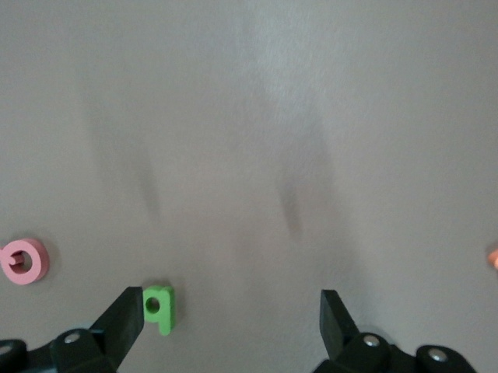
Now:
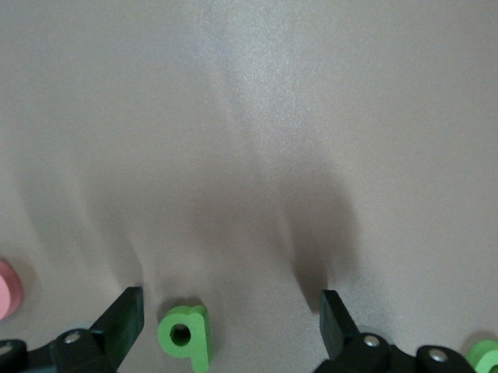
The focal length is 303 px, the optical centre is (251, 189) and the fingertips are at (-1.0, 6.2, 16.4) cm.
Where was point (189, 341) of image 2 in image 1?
[158, 310]
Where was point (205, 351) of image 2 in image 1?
[168, 319]
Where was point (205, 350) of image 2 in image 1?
[169, 318]
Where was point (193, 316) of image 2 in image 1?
[162, 293]
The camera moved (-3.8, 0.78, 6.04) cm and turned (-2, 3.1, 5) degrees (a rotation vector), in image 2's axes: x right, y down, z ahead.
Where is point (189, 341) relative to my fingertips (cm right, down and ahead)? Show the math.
In image 1: (158, 310)
Lens distortion: small
With the camera's turn undone = (158, 310) rotated by (2, -3.1, -5) degrees = (152, 308)
Disparity in x = 152 - 189 = -37 px
Pixels from centre = 152 - 251 = -99 px
Depth = (focal length * move right - pixels from centre * move ahead) / disparity = (303 * (-3.8) - (-99) * 6.04) / (-37) = (-1151.4 - (-597.96)) / (-37) = -553.44 / (-37) = 15.0 cm
Right of the camera = (x - centre x) * depth / focal length = (189 - 251) * 15.0 / 303 = -3.1 cm
Down from the camera = (y - centre y) * depth / focal length = (341 - 189) * 15.0 / 303 = 7.5 cm
From the fingertips = (right, down, depth) - fingertips = (-3.1, 7.5, 15.0) - (-1.0, 6.2, 16.4) = (-2.1, 1.3, -1.4) cm
Between the fingers? maybe
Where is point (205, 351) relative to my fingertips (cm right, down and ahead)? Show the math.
In image 1: (168, 319)
Lens distortion: small
With the camera's turn undone = (168, 319) rotated by (2, -3.1, -5) degrees = (163, 316)
Disparity in x = 163 - 205 = -42 px
Pixels from centre = 163 - 251 = -88 px
Depth = (focal length * move right - pixels from centre * move ahead) / disparity = (303 * (-3.8) - (-88) * 6.04) / (-42) = (-1151.4 - (-531.52)) / (-42) = -619.88 / (-42) = 14.8 cm
Right of the camera = (x - centre x) * depth / focal length = (205 - 251) * 14.8 / 303 = -2.2 cm
Down from the camera = (y - centre y) * depth / focal length = (351 - 189) * 14.8 / 303 = 7.9 cm
From the fingertips = (right, down, depth) - fingertips = (-2.2, 7.9, 14.8) - (-1.0, 6.2, 16.4) = (-1.2, 1.7, -1.6) cm
Between the fingers? maybe
